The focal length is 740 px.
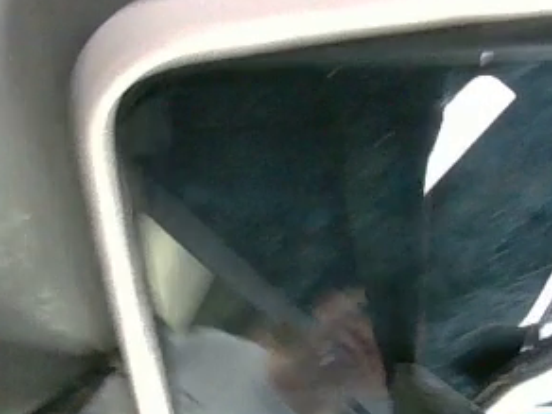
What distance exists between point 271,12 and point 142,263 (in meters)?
0.045

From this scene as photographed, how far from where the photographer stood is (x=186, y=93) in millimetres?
93

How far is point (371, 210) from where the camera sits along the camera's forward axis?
11.6 centimetres

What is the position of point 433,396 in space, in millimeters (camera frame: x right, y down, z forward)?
(26, 31, 120)

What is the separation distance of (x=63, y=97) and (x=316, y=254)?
4.7 cm

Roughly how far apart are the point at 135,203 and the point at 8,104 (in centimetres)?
2.2

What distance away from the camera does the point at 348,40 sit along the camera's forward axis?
98 millimetres

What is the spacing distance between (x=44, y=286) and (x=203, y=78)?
0.048 meters

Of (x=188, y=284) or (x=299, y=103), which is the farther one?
(x=188, y=284)

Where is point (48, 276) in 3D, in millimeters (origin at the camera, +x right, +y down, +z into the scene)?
(-37, 11, 117)

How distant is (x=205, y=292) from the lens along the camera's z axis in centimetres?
12.4

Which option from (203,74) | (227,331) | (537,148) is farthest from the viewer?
(227,331)

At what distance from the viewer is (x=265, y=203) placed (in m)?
0.111

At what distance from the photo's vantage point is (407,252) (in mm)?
124

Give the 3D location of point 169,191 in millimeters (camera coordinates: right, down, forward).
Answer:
(-15, -2, 106)

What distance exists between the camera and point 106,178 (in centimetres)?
10.1

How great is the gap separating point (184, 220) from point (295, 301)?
29mm

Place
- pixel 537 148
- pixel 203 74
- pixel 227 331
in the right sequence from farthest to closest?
pixel 227 331 → pixel 537 148 → pixel 203 74

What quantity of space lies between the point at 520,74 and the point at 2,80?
6.7 cm

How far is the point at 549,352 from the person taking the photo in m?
0.142

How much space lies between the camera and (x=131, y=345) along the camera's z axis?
13.1 cm

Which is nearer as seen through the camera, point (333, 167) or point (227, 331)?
point (333, 167)

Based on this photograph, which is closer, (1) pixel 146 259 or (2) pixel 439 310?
(1) pixel 146 259
